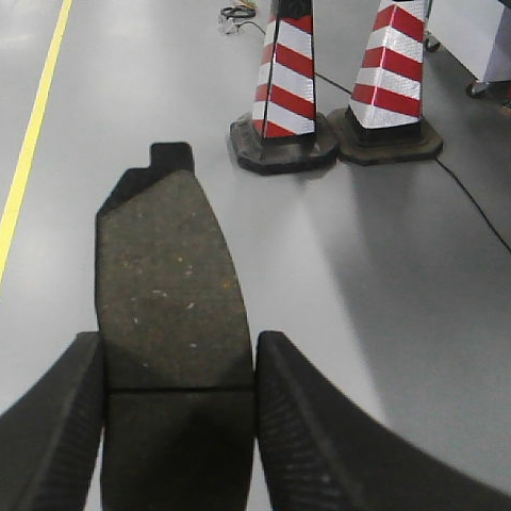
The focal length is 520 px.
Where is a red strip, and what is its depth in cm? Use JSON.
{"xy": [383, 98], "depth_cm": 180.5}
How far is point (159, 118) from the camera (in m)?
2.229
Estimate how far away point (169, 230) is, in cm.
13.5
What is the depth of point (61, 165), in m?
2.025
